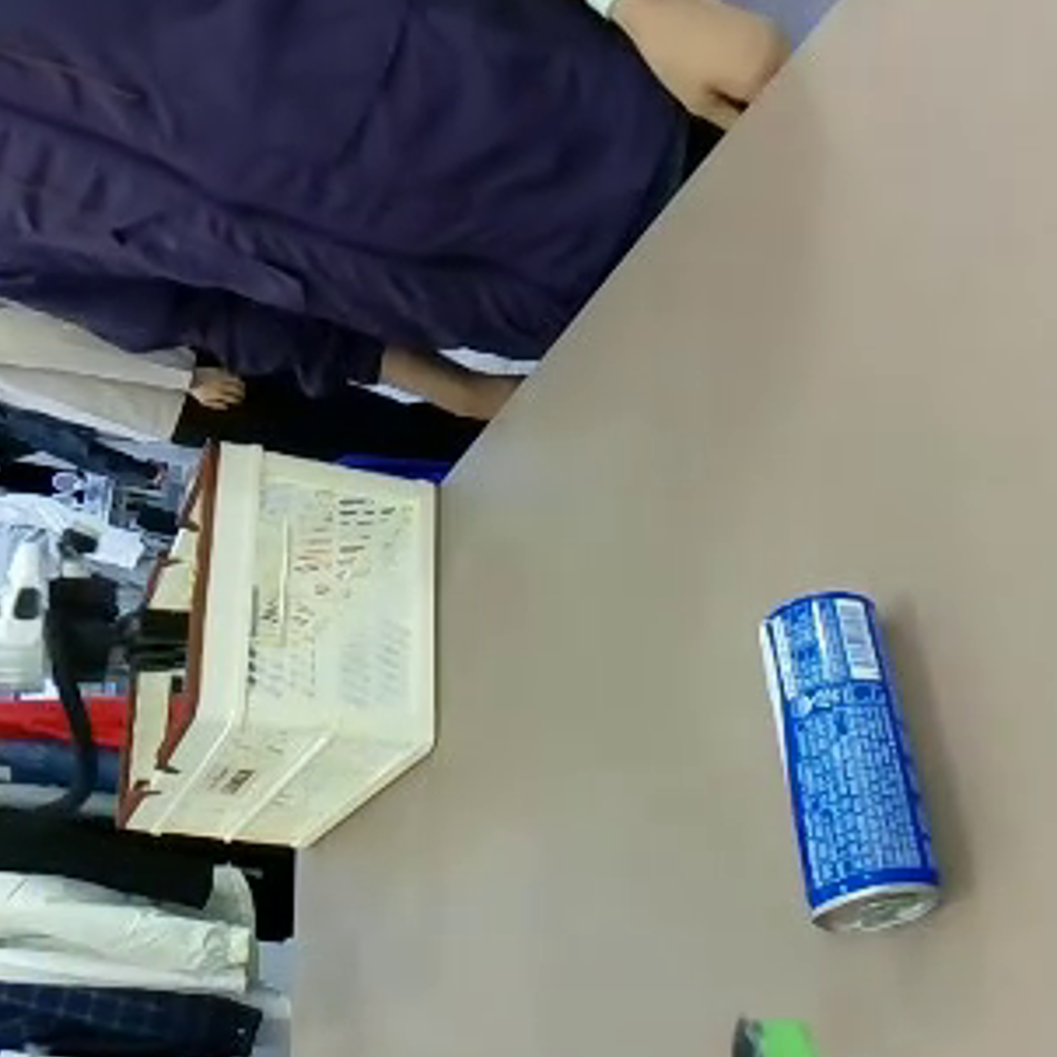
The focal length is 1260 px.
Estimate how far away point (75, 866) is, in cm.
221.7
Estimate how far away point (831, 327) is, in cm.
58.6
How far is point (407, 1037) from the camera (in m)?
0.981
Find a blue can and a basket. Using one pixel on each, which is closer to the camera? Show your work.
Blue can: pixel (852, 768), depth ≈ 46.9 cm
Basket: pixel (299, 565), depth ≈ 102.6 cm
Comparison: 46.9 < 102.6
Closer: blue can
